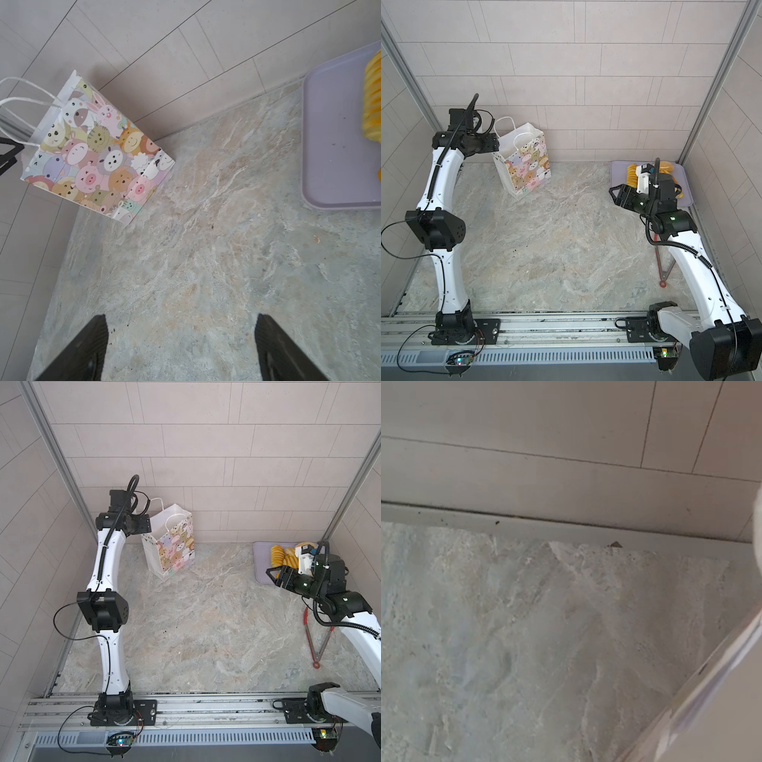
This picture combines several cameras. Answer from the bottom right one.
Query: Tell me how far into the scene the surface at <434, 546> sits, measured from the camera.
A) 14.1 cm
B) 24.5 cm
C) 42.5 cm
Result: C
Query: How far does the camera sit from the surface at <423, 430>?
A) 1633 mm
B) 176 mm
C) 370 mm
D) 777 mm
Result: C
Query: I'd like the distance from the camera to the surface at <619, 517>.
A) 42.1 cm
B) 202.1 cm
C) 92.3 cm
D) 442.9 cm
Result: A
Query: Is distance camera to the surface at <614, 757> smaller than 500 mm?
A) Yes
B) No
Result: A
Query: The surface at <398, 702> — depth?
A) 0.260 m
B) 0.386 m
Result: B
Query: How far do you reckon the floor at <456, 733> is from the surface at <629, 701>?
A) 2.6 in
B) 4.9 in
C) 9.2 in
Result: B
